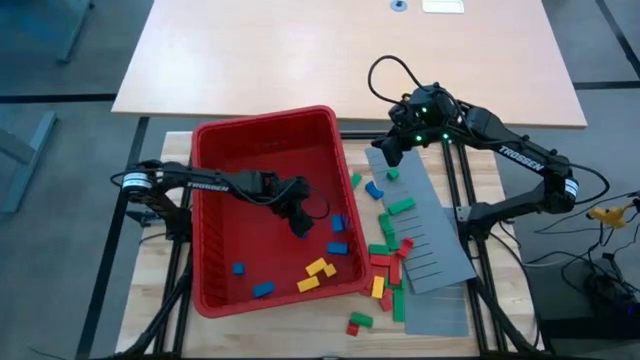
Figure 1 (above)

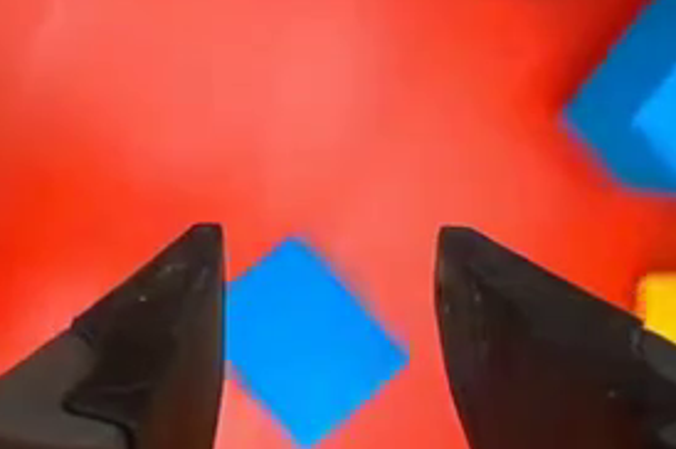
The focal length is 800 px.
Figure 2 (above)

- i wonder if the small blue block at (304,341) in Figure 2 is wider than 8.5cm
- no
